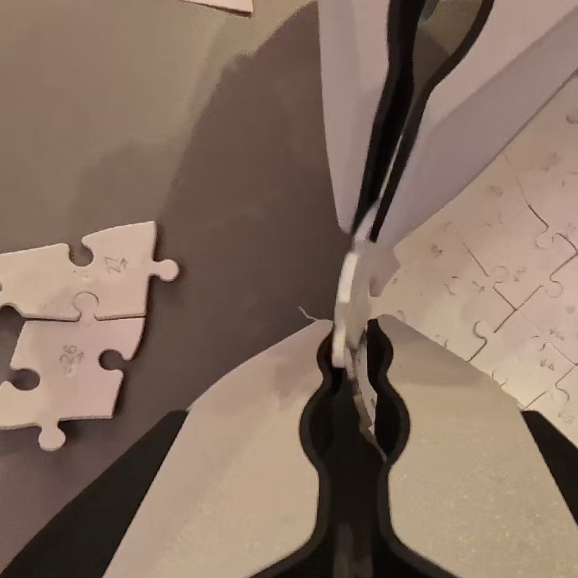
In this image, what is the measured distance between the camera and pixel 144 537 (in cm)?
7.0

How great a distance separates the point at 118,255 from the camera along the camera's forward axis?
14.6cm

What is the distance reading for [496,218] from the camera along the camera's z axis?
0.160 meters

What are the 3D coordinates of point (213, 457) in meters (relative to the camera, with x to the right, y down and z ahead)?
(-0.012, 0.028, 0.083)

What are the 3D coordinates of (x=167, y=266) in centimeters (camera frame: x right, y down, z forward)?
(-3.1, -0.4, 14.7)

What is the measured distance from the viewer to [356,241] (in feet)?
0.324

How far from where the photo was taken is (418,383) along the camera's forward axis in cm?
9.7

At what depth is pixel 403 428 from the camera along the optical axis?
86mm

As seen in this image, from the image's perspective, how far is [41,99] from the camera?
15.3cm

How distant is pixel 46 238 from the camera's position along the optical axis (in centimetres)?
14.4

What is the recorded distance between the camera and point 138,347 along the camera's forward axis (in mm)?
143
